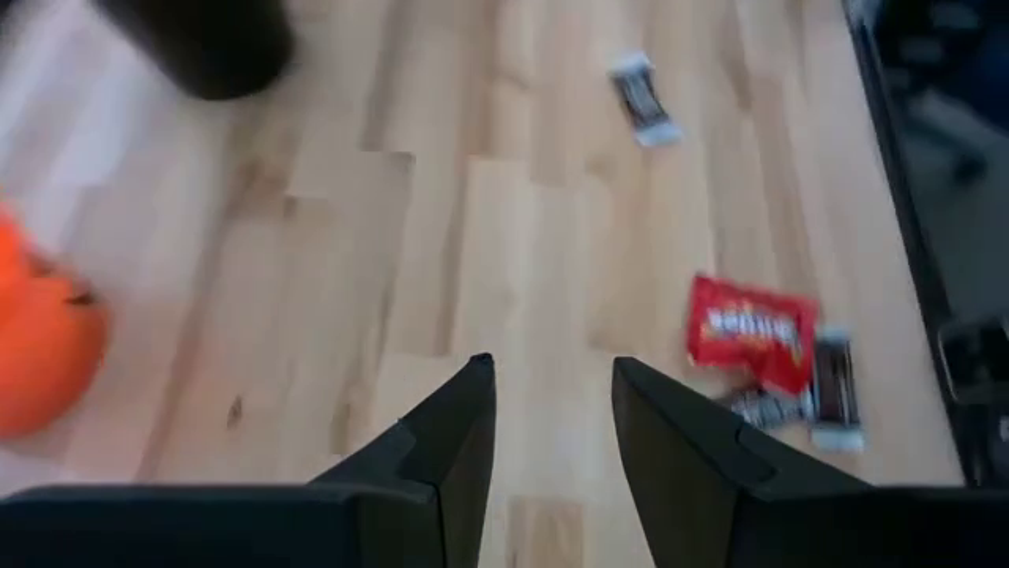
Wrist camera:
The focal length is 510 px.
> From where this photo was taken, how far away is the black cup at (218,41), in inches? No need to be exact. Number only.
14
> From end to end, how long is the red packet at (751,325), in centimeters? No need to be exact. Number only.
8
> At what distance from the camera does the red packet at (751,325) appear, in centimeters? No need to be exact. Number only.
33
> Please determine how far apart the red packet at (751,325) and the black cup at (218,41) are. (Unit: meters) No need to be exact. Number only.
0.41
